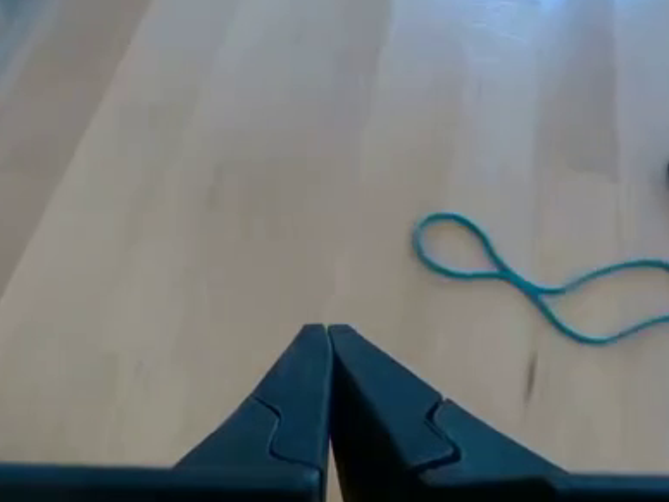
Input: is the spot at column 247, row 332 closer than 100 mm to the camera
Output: nope
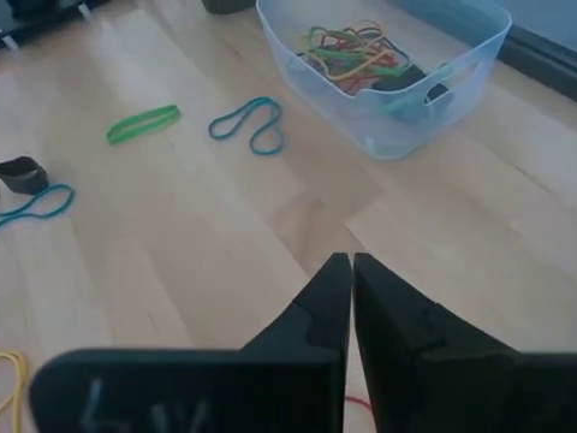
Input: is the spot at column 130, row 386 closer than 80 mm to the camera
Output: yep
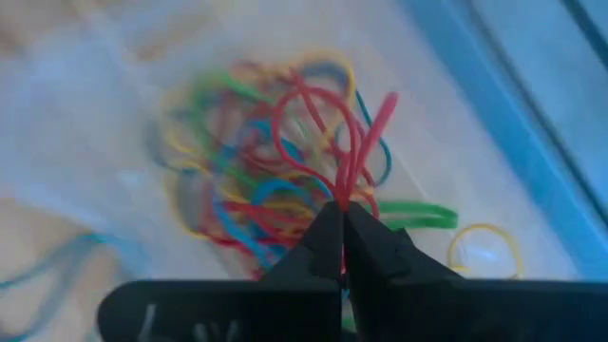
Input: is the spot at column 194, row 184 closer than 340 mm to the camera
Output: yep
